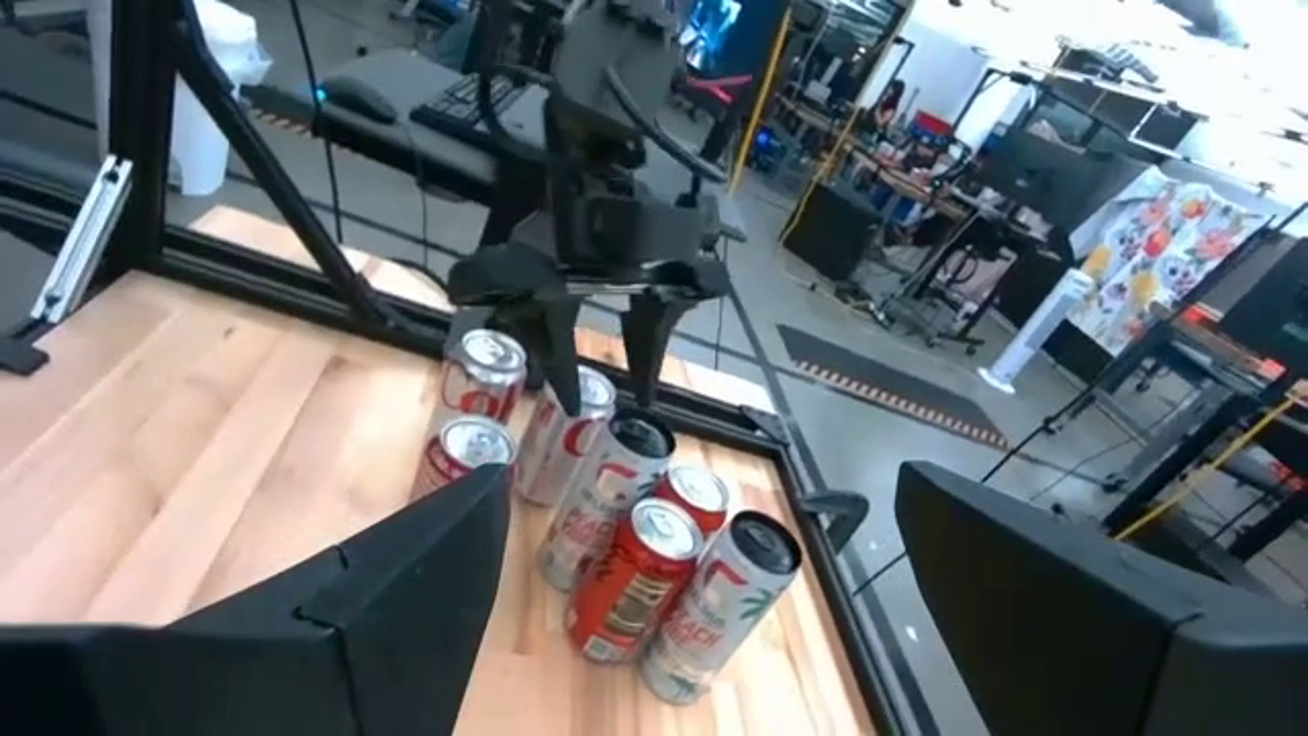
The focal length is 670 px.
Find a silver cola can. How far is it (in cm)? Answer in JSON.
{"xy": [620, 471], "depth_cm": 47.6}
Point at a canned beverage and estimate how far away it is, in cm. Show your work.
Position in the image: (746, 569)
Endpoints: (688, 585), (749, 633)
Size in the image = √((749 − 688)² + (633 − 585)²) = 78 px
Actual size ≈ 5.2 cm
Distance from the camera = focal length × actual size ÷ size in the image = 670 × 5.2 ÷ 78 = 44.7 cm
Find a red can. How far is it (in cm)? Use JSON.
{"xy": [687, 487], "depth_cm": 51.7}
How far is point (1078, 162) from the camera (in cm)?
434.4
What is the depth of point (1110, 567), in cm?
6.8
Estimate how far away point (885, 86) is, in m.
5.12
